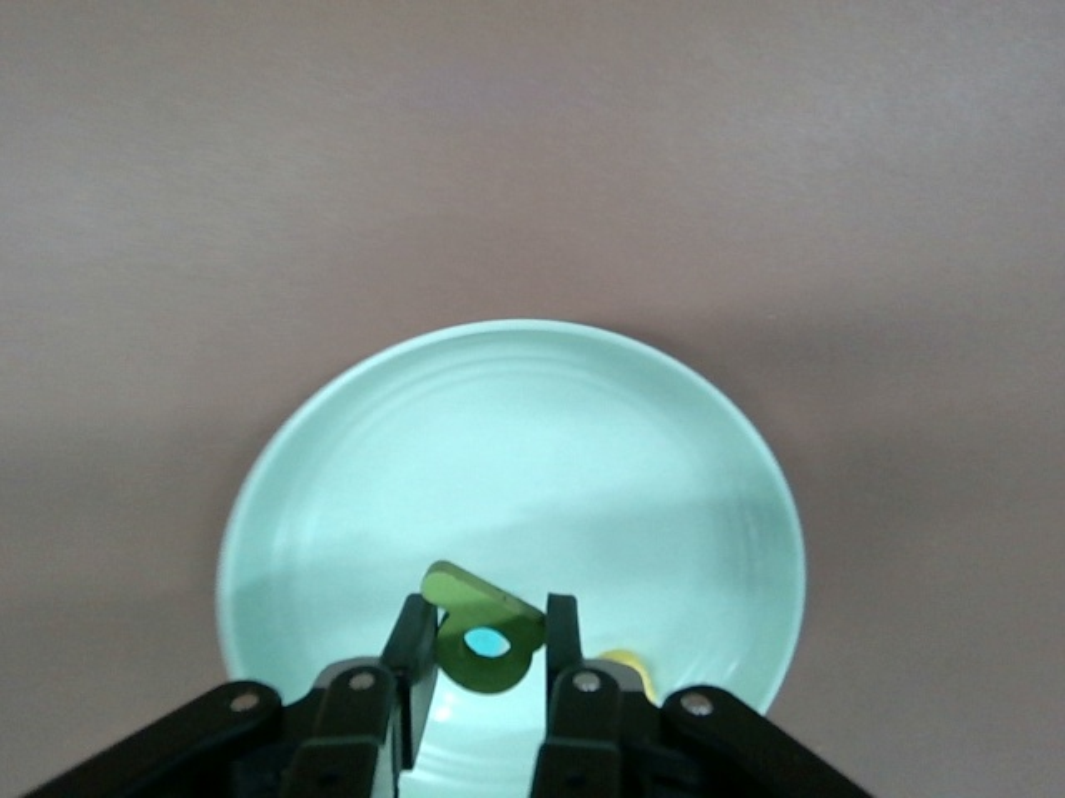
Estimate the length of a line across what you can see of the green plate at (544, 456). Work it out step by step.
Physical size ≈ 18.3 cm
Edge pixels: (235, 507), (795, 519)
Size in the image = √((795 − 235)² + (519 − 507)²) = 560 px
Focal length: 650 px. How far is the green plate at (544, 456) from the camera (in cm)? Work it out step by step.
Distance from the camera = focal length × physical size / size in the image = 650 × 18.3 / 560 = 21.2 cm
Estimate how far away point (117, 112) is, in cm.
20.2
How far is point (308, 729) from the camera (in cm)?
11.1
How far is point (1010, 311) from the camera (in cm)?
23.7
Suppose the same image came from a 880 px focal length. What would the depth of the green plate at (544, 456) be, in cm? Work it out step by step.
Distance from the camera = focal length × physical size / size in the image = 880 × 18.3 / 560 = 28.8 cm
